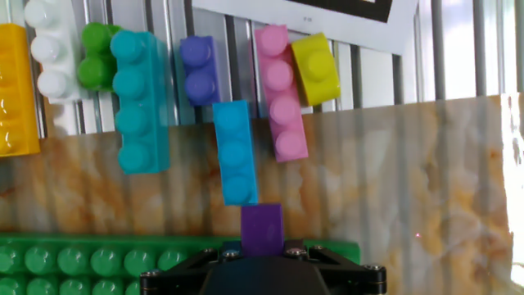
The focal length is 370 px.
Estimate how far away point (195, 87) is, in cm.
33.2
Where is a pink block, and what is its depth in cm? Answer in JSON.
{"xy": [273, 48], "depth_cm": 32.9}
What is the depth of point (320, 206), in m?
0.377
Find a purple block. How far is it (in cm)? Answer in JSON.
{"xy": [197, 46], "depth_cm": 32.9}
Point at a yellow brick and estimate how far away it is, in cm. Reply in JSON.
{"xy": [313, 57], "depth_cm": 31.4}
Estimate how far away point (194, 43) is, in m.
0.329
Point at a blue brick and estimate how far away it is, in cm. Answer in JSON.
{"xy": [137, 49], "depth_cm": 31.7}
